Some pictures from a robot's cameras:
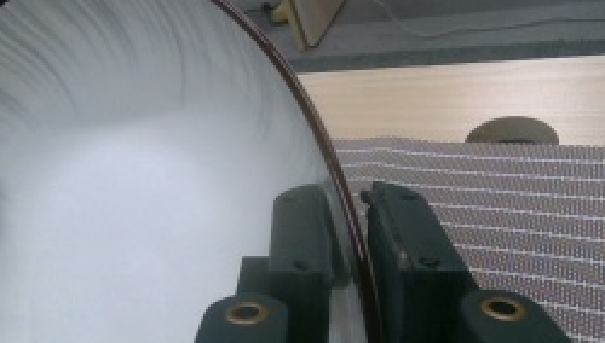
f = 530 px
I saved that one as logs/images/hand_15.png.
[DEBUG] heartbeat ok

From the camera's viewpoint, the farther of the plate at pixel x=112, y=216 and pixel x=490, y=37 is pixel x=490, y=37.
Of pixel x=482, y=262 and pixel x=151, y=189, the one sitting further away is pixel x=482, y=262.
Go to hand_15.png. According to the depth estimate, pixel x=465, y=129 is 32.4 cm from the camera.
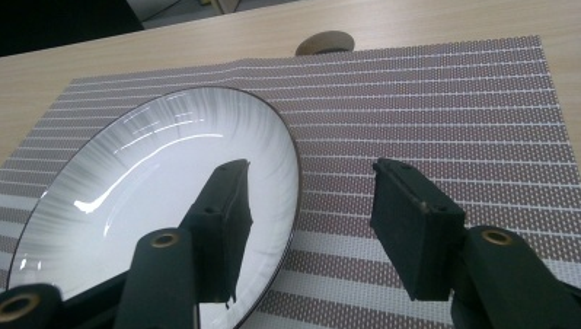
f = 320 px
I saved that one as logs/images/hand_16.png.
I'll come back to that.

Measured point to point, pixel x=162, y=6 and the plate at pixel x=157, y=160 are 216.1 cm apart.
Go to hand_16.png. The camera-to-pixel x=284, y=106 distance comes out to 24.2 cm.
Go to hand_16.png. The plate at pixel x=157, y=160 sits 23.5 cm from the camera.
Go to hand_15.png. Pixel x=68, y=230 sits 17.3 cm from the camera.
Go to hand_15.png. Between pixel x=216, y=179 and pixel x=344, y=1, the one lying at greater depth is pixel x=344, y=1.
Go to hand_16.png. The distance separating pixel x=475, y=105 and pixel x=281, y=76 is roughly 14.4 cm.
